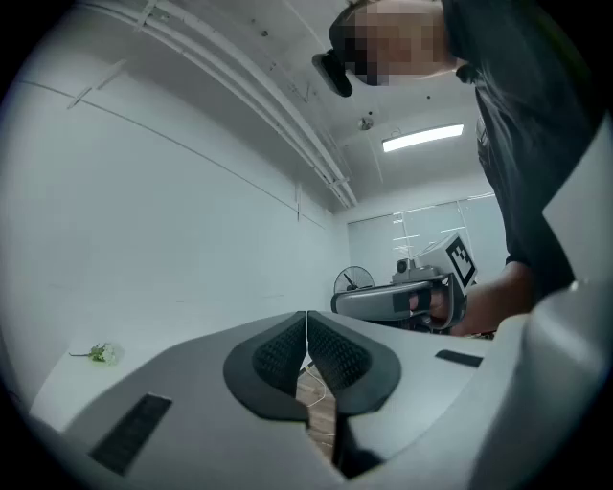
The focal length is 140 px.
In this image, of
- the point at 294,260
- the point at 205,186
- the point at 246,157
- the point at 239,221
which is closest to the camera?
the point at 205,186

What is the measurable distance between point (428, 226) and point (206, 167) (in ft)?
10.035

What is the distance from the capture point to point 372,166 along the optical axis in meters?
2.663

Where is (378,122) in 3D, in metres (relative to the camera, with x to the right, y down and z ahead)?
(1.073, -1.795, 1.647)

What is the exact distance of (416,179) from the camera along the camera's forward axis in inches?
87.83

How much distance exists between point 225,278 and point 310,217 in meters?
1.496

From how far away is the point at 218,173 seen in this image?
1.012 metres

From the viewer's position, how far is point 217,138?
3.292 feet

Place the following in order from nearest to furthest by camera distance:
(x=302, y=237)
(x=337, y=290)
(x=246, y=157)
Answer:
1. (x=246, y=157)
2. (x=302, y=237)
3. (x=337, y=290)

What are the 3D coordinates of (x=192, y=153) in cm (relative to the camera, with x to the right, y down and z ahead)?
(-85.9, -68.1, 82.1)

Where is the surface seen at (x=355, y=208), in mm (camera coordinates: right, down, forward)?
(970, -696, 2725)

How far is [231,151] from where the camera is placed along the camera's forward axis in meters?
1.125

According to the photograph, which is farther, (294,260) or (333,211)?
(333,211)

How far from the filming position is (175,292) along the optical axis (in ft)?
2.194

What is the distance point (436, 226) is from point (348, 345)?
2.877 metres

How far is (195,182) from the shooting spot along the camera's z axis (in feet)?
2.787

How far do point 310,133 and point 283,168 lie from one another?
1.953ft

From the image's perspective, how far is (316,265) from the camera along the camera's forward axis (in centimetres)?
208.5

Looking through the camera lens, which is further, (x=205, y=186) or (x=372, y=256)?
(x=372, y=256)

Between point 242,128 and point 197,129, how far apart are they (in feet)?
1.820

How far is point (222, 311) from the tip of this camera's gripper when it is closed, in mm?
1088

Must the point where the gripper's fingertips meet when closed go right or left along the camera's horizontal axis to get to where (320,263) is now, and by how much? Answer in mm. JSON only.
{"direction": "right", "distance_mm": 202}

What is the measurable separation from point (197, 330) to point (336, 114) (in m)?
2.912

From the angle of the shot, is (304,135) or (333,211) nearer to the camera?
(304,135)

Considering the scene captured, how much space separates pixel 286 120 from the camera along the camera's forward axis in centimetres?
117.8

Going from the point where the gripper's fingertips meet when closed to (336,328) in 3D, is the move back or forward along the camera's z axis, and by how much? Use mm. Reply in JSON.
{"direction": "back", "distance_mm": 32}

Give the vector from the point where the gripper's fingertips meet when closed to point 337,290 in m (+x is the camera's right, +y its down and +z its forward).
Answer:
(0.466, 0.671, 2.016)
